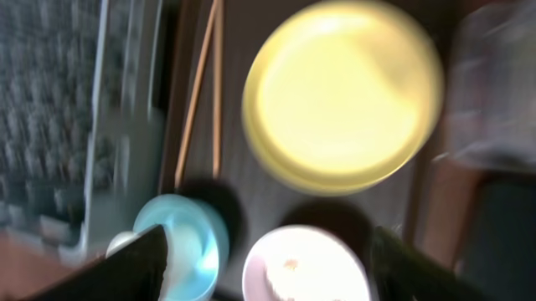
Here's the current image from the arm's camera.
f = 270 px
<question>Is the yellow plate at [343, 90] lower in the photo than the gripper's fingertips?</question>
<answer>No.</answer>
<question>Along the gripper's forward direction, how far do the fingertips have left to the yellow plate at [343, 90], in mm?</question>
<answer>Looks like 207 mm.</answer>
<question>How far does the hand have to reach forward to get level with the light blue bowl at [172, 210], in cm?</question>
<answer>Roughly 18.9 cm.</answer>
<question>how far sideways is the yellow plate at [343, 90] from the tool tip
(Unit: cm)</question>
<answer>Approximately 7.9 cm to the right.</answer>
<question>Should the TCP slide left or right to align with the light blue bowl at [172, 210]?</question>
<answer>For the light blue bowl at [172, 210], it's left.</answer>
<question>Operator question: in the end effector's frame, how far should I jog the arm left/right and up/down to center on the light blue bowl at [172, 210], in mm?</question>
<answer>Go 112 mm to the left and 127 mm down.</answer>
